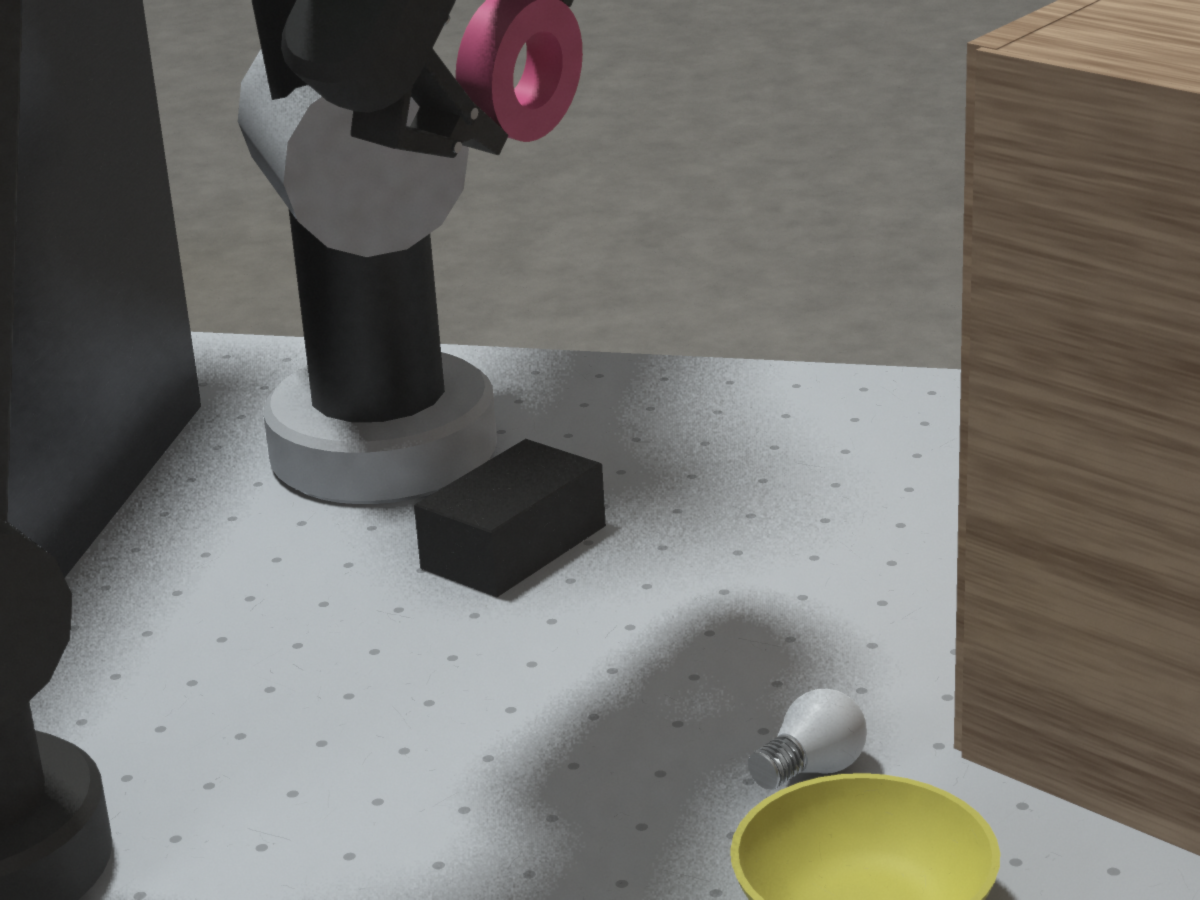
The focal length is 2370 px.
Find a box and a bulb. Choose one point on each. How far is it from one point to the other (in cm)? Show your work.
Box: pixel (510, 516), depth ~ 108.4 cm
Bulb: pixel (811, 739), depth ~ 93.2 cm
Gap in the image plane ~ 15.0 cm
Depth gap = 108.4 - 93.2 = 15.2 cm
Straight-line distance = sqrt(gap in the image plane**2 + depth gap**2) = sqrt(15.0**2 + 15.2**2) = 21.4 cm
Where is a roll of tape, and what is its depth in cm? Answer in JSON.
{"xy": [543, 69], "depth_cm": 97.8}
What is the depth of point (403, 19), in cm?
86.0
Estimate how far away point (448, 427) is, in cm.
117.3
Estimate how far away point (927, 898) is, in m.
0.873
